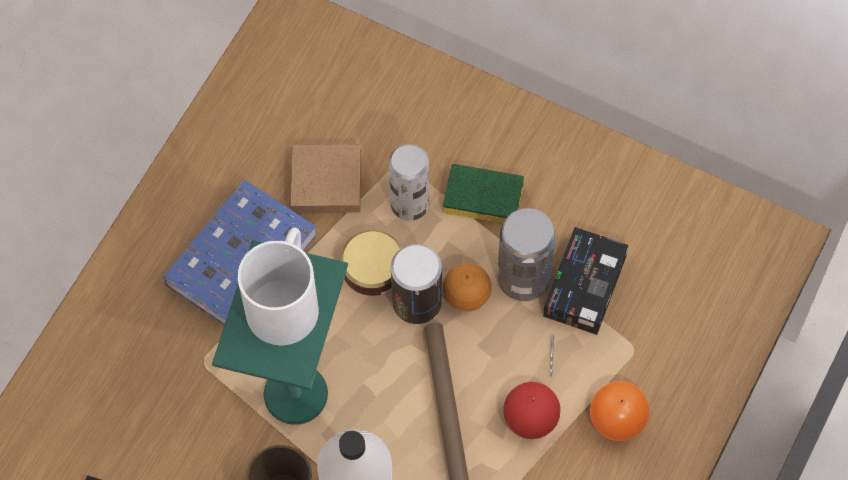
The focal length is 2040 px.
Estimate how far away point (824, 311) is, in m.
3.441
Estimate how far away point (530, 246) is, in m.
2.603
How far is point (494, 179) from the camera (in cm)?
278.4
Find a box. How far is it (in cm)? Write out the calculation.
Position in the image: (585, 280)
Edge pixels: (569, 324), (601, 236)
Apparent span = sqrt((601 - 569)^2 + (324 - 236)^2) = 94 px
Actual span ≈ 12.9 cm
Depth = focal length * actual span / apparent span = 2040 * 12.9 / 94 = 280.0 cm
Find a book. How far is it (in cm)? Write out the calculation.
Position in the image: (228, 245)
Edge pixels: (198, 306), (282, 204)
Apparent span = sqrt((282 - 198)^2 + (306 - 204)^2) = 132 px
Actual span ≈ 18.2 cm
Depth = focal length * actual span / apparent span = 2040 * 18.2 / 132 = 281.3 cm
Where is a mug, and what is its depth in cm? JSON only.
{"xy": [279, 290], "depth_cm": 243.5}
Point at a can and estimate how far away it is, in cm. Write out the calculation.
Position in the image: (409, 182)
Edge pixels: (389, 182), (428, 182)
Apparent span = 428 - 389 = 39 px
Actual span ≈ 5.1 cm
Depth = focal length * actual span / apparent span = 2040 * 5.1 / 39 = 266.8 cm
